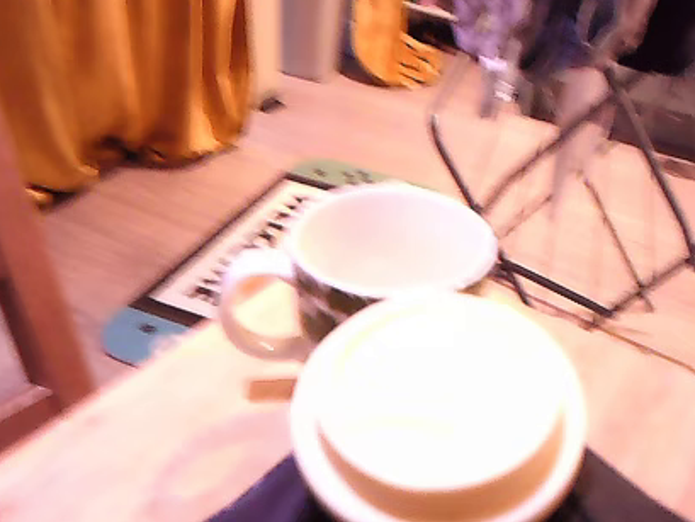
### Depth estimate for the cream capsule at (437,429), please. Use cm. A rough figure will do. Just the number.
9

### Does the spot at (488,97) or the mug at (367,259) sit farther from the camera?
spot at (488,97)

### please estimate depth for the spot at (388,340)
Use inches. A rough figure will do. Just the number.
4

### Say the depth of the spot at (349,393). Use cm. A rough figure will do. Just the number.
9

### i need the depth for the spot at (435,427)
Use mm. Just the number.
87

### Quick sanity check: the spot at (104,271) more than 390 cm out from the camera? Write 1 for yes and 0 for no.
0

